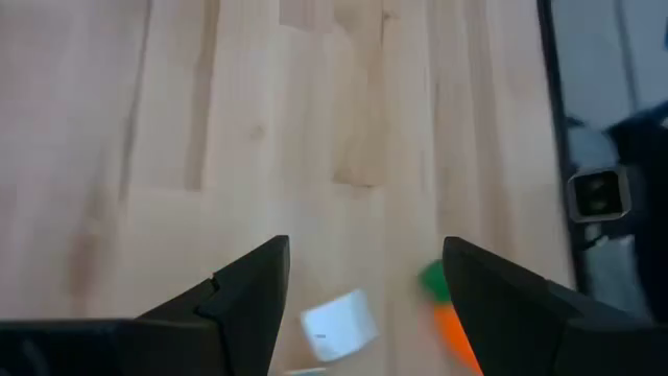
From the camera, how far is the spot at pixel column 264, row 186? Give it in cm. Return JSON.
Answer: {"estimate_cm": 28.3}
Please compute the straight-line distance between the small white cube at column 339, row 321 and the spot at pixel column 264, row 186. Give it in cm. Return JSON.
Answer: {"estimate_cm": 12.6}
Which is closer to the camera if you compare the spot at pixel column 130, row 254 and the spot at pixel column 368, row 136? Return JSON.
Answer: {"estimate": "spot at pixel column 130, row 254"}
How much distance separates the camera from the small white cube at column 339, row 321? Give it in cm. Return JSON.
Answer: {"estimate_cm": 27.0}
Check whether the distance from the camera to the spot at pixel column 272, row 196 is below 17 centimeters. Return JSON.
Answer: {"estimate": false}
Is it the case that the spot at pixel column 371, row 86 is closer to the camera than the spot at pixel column 17, row 278? Return JSON.
Answer: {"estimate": false}
How far is the spot at pixel column 124, row 216 from where the picture was taken? Give it in cm. Return JSON.
Answer: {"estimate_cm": 24.1}
